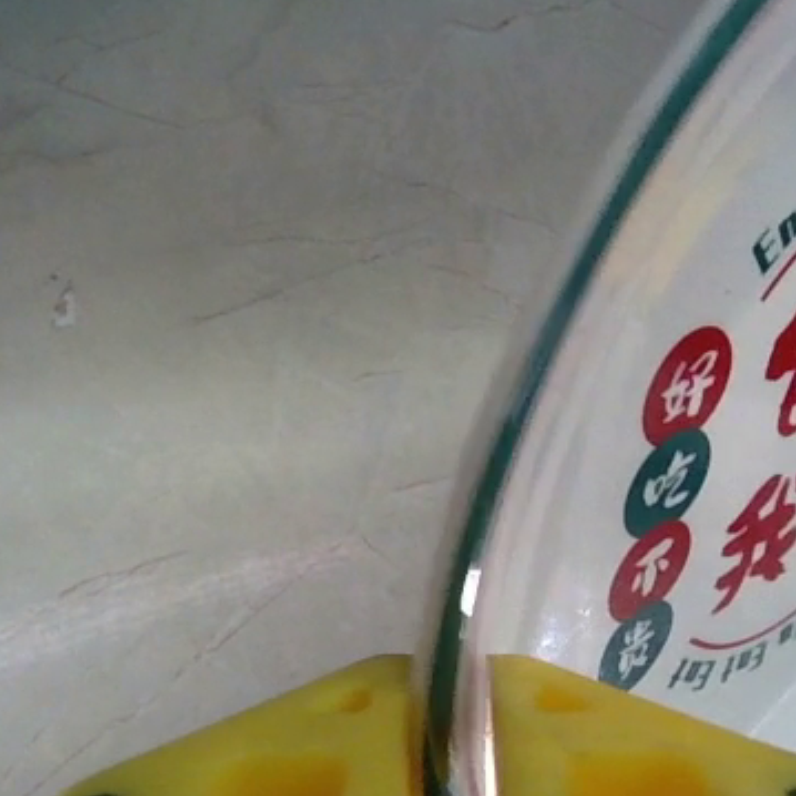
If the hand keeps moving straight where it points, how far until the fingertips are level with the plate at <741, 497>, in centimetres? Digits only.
4.2
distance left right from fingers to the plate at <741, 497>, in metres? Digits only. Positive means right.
0.044
